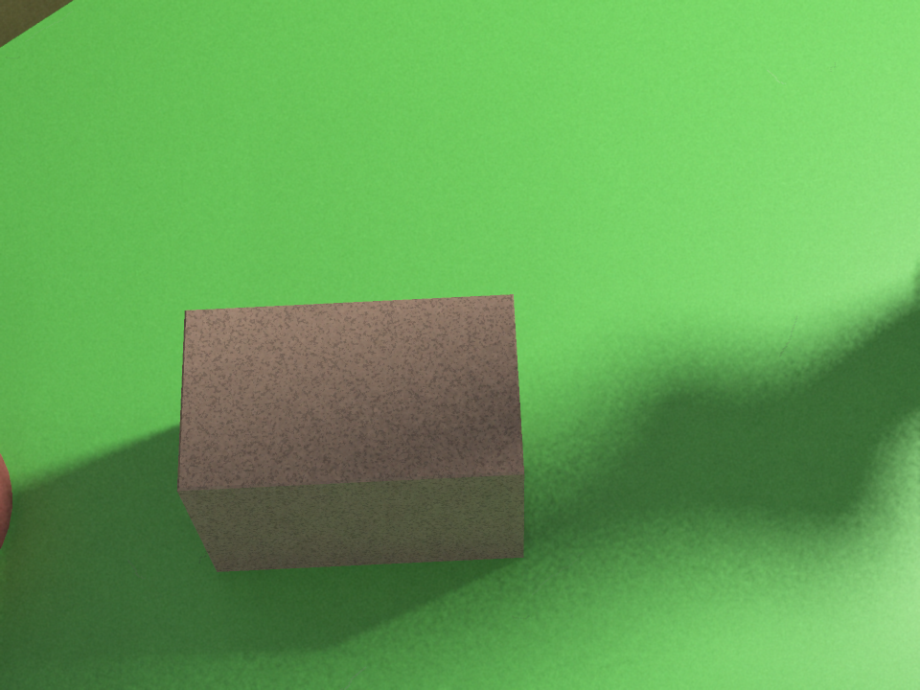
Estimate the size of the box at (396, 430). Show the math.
Actual size: about 11.7 cm
Opposite edges: (179, 441), (520, 425)
Apparent size = sqrt((520 - 179)^2 + (441 - 425)^2) = 341 px
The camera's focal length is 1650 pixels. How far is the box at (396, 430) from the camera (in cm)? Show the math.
Distance from the camera = focal length * actual size / apparent size = 1650 * 11.7 / 341 = 56.6 cm
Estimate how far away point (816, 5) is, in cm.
74.9
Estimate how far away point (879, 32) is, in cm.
74.1
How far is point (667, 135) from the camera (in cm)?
71.9
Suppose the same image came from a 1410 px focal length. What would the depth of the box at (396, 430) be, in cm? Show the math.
Distance from the camera = focal length * actual size / apparent size = 1410 * 11.7 / 341 = 48.4 cm
